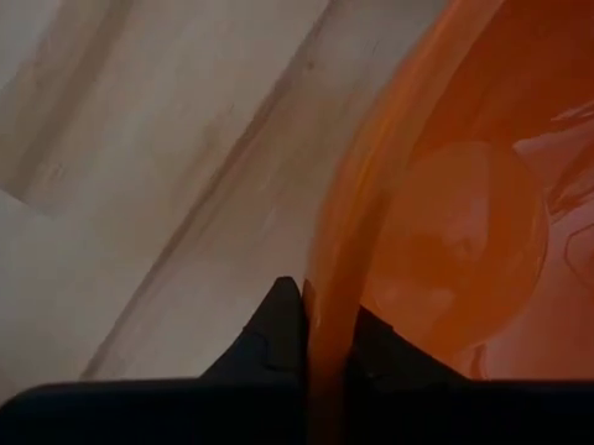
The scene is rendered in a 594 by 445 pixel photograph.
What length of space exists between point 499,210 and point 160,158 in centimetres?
14.1

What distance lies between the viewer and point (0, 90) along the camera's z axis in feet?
0.522

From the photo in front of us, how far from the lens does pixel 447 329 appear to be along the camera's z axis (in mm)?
143

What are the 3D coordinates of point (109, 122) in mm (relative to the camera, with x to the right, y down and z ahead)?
(-83, -44, 173)

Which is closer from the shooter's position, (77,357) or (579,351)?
(579,351)

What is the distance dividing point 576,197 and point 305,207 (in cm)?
11.2

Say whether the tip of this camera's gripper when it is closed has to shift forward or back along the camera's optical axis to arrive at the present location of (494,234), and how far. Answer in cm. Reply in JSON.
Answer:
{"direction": "forward", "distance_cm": 3.4}

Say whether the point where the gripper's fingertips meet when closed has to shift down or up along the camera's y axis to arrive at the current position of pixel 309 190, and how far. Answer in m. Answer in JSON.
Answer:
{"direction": "up", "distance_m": 0.036}

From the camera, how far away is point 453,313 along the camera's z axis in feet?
0.471

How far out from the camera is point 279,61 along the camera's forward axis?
0.624 feet

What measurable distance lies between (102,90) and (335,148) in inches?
4.42

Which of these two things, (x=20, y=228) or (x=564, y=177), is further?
(x=20, y=228)

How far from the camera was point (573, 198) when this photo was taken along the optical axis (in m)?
0.150

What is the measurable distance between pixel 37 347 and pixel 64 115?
0.107 metres

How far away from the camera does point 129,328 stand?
189 mm

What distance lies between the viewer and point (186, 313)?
195 mm

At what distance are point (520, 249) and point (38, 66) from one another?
0.204 m

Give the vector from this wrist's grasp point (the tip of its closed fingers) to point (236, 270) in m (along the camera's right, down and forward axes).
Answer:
(-0.035, 0.004, 0.090)

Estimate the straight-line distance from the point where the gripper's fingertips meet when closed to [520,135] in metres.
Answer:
0.093

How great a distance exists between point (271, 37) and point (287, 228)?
9.1cm

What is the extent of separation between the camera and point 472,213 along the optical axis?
141mm

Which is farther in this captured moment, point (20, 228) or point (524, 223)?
point (20, 228)

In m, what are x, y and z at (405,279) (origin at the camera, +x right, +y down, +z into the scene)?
(0.036, 0.019, 0.137)

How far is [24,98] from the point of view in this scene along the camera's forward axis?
0.532ft

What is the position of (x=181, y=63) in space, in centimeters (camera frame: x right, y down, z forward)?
(-5.2, -7.2, 17.8)
